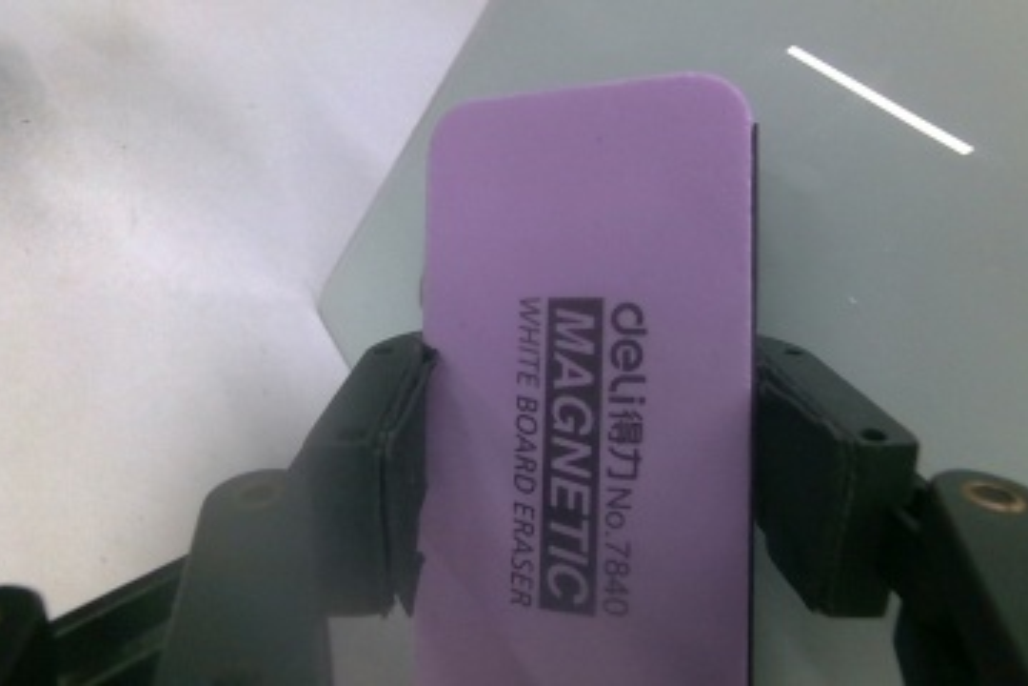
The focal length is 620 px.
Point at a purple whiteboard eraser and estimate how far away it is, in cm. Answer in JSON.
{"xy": [586, 518], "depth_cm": 7.7}
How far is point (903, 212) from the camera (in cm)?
9.7
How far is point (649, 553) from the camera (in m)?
0.07
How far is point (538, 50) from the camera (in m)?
0.14
